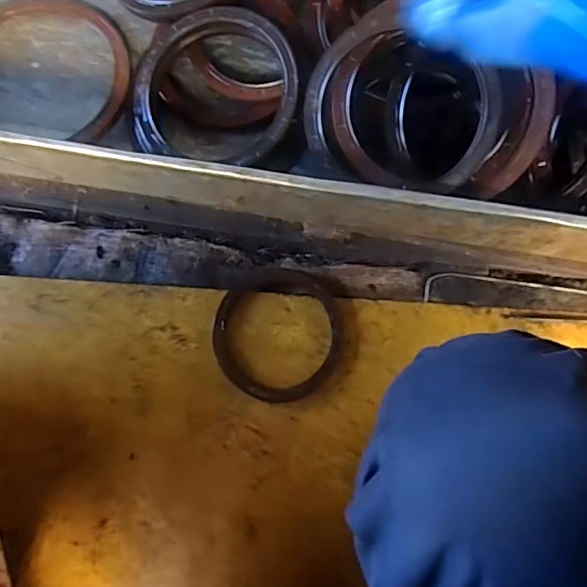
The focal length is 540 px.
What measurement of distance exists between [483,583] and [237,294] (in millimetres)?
433

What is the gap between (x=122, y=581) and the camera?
0.601 m

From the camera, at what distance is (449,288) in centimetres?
63.6

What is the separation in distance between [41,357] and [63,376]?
0.032 m

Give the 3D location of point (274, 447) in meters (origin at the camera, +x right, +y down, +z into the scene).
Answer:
(-0.022, 0.163, 0.612)

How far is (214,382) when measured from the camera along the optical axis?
61.6cm

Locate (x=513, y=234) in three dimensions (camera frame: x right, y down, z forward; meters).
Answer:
(0.189, -0.053, 0.474)

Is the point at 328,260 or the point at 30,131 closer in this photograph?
the point at 30,131

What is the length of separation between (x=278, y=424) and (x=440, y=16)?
441 mm

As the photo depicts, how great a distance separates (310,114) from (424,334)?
0.299 metres

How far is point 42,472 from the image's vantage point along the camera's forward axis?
2.074ft

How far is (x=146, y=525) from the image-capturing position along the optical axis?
60.4cm

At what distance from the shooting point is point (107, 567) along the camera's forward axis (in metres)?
0.601

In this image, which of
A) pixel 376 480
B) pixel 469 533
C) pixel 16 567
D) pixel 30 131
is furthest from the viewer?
pixel 16 567

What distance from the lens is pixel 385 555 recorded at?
26.3 centimetres

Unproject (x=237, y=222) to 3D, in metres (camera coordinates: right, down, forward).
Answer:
(-0.067, -0.086, 0.627)

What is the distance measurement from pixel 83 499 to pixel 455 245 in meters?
0.471

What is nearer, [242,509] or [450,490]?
[450,490]

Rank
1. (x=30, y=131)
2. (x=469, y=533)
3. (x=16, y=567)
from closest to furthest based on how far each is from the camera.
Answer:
(x=469, y=533) < (x=30, y=131) < (x=16, y=567)

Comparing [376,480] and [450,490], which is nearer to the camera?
[450,490]

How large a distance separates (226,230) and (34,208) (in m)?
0.227

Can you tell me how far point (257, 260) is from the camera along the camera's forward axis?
25.07 inches

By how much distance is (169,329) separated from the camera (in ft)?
2.030
